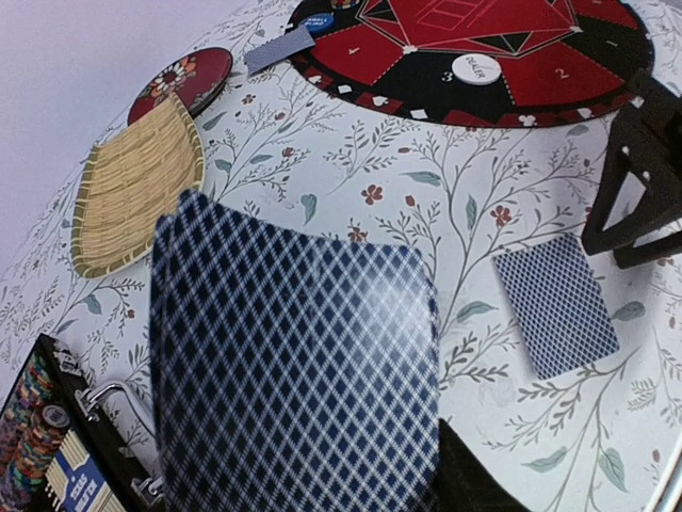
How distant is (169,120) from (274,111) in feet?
0.384

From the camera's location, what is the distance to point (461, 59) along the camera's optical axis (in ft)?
1.013

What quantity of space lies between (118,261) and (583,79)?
1.484 ft

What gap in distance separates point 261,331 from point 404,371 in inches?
1.24

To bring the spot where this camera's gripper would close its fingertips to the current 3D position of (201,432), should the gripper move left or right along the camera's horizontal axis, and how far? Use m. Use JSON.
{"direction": "left", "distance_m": 0.024}

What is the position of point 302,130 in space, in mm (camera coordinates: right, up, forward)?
(-33, 110, 318)

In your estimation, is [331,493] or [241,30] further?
[241,30]

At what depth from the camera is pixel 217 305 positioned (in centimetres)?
6.3

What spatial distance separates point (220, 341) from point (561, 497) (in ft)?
0.695

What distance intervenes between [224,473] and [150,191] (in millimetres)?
338

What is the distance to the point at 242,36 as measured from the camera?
1.468 feet

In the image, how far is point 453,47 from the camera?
1.061 ft

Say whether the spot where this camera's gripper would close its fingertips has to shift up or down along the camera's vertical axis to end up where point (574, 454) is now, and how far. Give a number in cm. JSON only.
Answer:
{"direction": "down", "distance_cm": 6.6}

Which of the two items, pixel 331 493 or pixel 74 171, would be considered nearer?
pixel 331 493

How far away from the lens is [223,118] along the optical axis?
0.360 metres

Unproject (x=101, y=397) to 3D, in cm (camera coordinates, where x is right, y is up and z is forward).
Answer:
(-18.7, -11.5, 22.9)

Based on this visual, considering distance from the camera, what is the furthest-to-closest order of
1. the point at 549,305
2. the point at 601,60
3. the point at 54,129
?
the point at 54,129, the point at 601,60, the point at 549,305

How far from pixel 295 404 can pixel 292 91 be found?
0.348 meters

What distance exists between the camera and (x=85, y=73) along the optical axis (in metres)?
0.376

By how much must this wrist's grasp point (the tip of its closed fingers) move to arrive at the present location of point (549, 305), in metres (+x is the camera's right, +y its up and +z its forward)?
(0.131, 0.018, 0.105)

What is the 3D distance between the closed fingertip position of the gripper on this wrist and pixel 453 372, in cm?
12.7

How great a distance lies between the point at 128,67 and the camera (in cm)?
42.4

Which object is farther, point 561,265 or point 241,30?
point 241,30

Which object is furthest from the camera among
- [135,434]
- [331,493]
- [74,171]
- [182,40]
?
[182,40]

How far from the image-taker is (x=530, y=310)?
200mm

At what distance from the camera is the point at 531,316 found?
198 millimetres

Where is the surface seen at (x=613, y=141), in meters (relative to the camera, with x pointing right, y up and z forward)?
(0.150, 0.060, 0.153)
